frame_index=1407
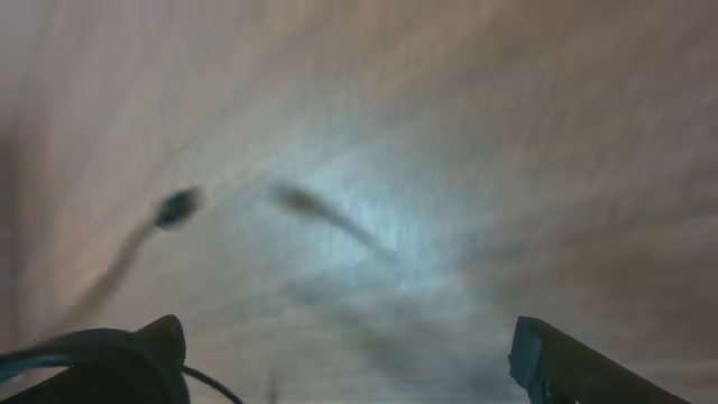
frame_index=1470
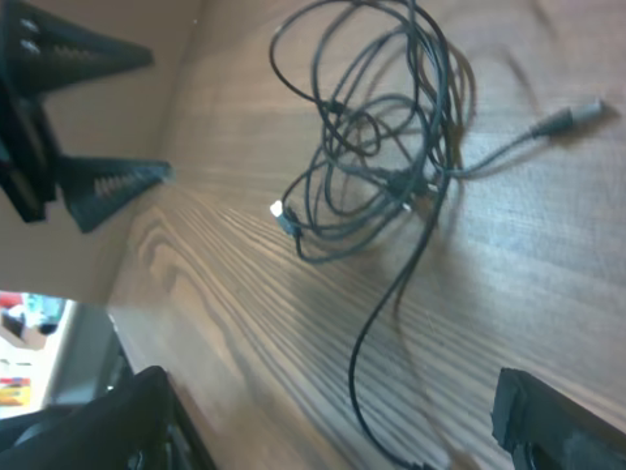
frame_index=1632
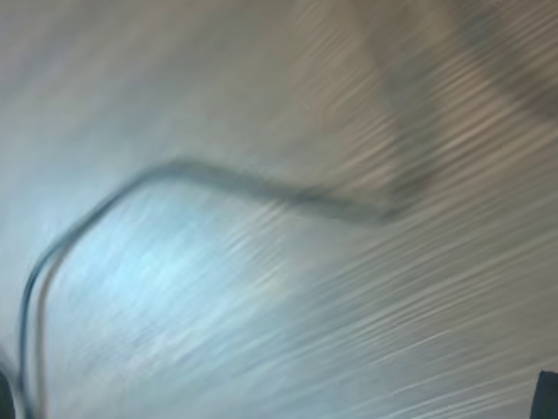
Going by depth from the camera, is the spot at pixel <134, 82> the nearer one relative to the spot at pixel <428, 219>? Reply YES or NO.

NO

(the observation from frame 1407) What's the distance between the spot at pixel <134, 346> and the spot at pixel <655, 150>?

0.140 m

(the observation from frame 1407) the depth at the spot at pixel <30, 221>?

0.557 m

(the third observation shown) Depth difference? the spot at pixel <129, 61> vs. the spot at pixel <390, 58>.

0.039 m

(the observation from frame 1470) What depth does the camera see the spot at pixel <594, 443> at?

0.060 m

